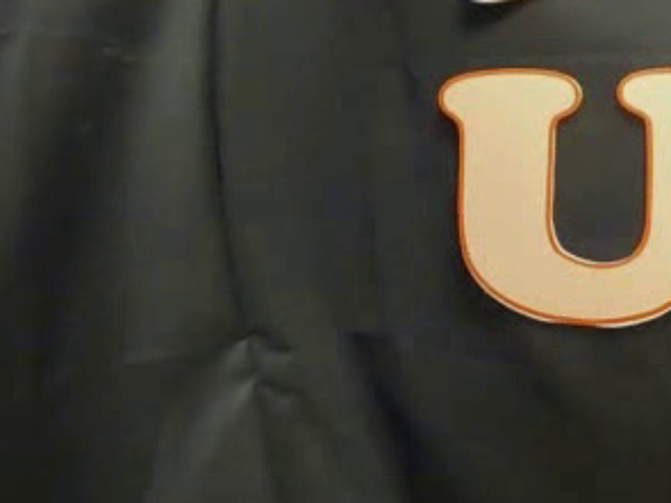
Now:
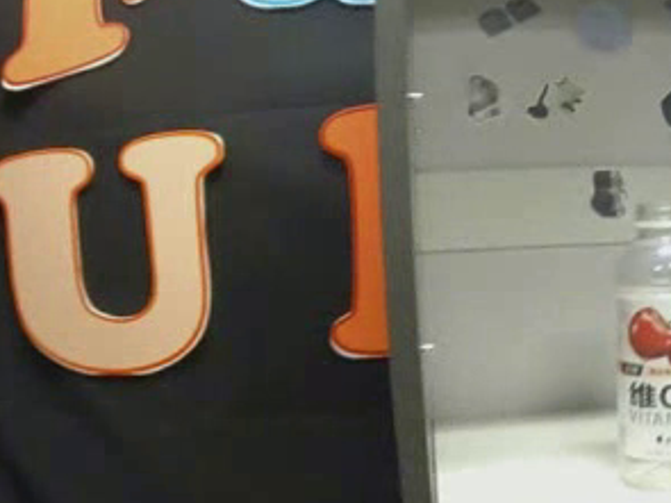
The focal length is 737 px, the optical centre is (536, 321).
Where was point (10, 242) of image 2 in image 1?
[463, 167]
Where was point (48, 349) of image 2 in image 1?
[494, 289]
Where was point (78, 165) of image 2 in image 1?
[563, 90]
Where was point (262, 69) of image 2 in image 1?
out of view
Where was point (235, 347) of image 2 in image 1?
out of view
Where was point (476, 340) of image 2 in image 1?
out of view
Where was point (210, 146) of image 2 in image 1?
out of view
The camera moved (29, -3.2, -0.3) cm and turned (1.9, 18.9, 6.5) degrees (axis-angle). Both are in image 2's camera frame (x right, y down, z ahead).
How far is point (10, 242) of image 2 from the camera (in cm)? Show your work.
Match in image 1: (463, 167)
Lens distortion: too large to triangulate
Estimated depth ~ 73.5 cm
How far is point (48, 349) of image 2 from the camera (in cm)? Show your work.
Match in image 1: (494, 289)
Lens distortion: too large to triangulate
Estimated depth ~ 76.6 cm
